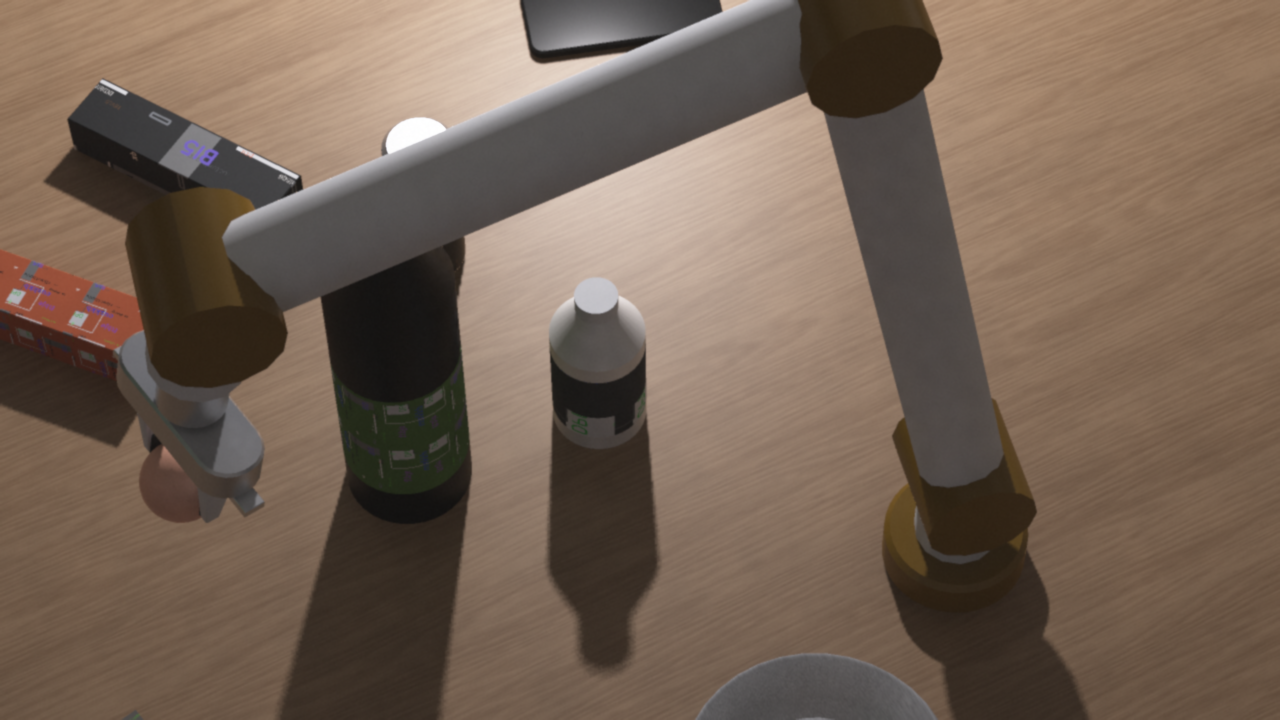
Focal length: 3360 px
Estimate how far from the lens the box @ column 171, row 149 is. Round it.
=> roughly 2.5 m
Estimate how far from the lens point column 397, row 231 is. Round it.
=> roughly 1.8 m
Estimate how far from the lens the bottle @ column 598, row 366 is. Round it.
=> roughly 2.3 m
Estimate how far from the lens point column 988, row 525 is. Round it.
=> roughly 2.2 m
